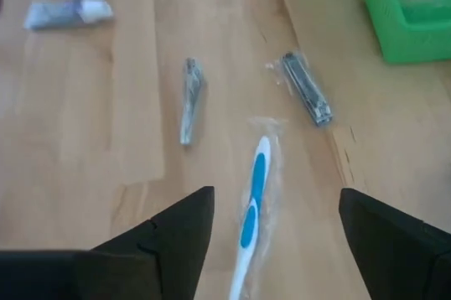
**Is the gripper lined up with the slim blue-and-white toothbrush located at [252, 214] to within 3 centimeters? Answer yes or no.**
No.

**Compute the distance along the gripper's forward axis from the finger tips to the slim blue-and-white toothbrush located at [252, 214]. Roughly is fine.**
7 centimeters.

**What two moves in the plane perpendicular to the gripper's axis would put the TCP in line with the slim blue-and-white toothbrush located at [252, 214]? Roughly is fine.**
1 centimeter to the left and 6 centimeters down.

